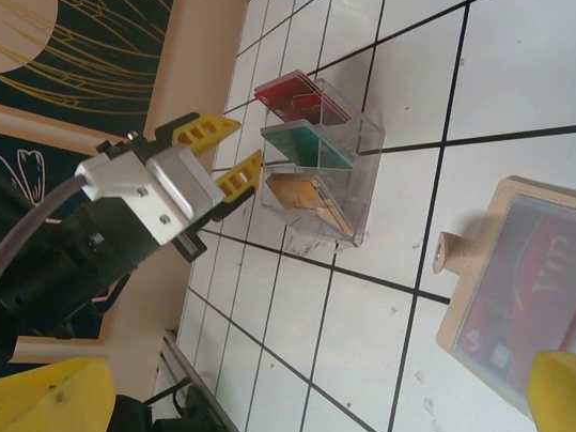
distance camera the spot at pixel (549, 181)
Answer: 207 millimeters
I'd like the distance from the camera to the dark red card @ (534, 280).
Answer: 198 millimeters
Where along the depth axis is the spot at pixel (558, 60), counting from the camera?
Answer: 215 millimeters
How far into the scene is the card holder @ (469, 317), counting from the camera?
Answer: 226 millimeters
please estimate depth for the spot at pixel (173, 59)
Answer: 754 millimeters
